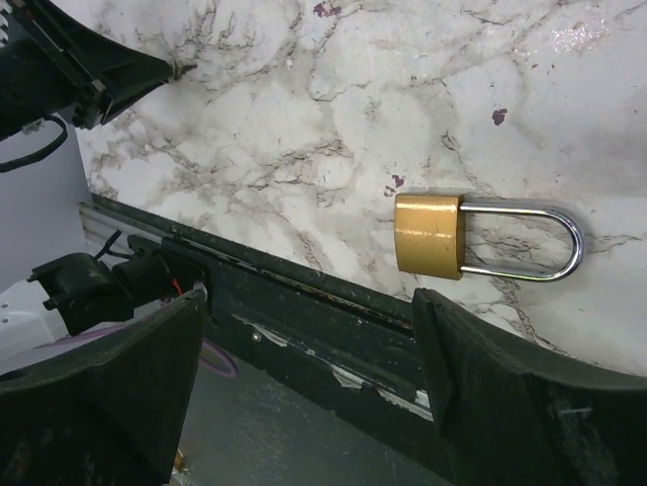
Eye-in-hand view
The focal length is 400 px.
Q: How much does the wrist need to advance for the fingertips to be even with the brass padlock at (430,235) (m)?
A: Roughly 0.091m
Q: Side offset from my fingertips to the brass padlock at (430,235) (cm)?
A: 7.4cm right
